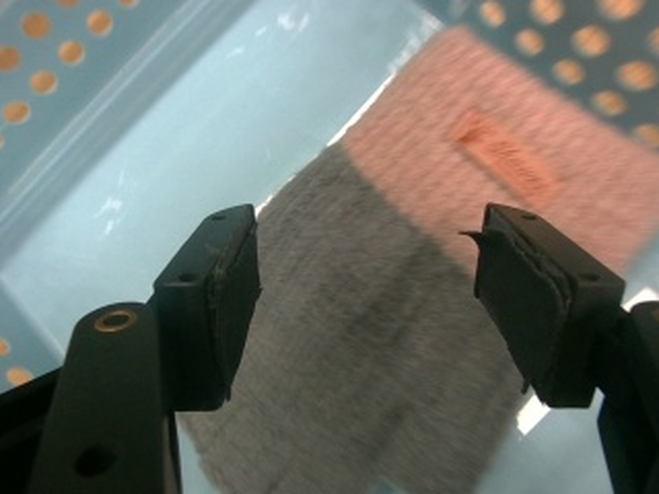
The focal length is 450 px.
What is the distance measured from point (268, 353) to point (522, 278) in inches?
4.00

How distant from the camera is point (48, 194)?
18.4cm

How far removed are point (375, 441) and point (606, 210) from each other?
0.112 meters

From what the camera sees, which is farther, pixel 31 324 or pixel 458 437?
pixel 31 324

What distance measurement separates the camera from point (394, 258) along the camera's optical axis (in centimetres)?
16.1

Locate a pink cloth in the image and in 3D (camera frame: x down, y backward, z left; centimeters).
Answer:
(530,155), at (-3.3, -15.8, -7.2)

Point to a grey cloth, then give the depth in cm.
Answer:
[367,340], 15.9 cm

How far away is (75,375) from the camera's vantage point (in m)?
0.062

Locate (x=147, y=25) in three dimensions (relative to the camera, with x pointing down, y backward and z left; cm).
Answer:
(-8.7, -17.6, 7.2)

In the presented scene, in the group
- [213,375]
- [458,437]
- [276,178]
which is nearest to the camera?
[213,375]

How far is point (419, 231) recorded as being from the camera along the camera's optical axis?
16.1 cm

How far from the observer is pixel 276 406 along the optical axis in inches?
6.31

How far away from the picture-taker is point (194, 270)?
0.259ft

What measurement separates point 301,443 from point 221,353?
95mm

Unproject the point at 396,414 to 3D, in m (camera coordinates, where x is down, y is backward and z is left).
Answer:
(0.058, -0.153, -0.023)

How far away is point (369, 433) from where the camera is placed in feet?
0.508

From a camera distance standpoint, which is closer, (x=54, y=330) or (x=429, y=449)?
(x=429, y=449)

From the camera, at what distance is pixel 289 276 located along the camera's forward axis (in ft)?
0.545

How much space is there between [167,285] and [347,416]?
10.3 cm
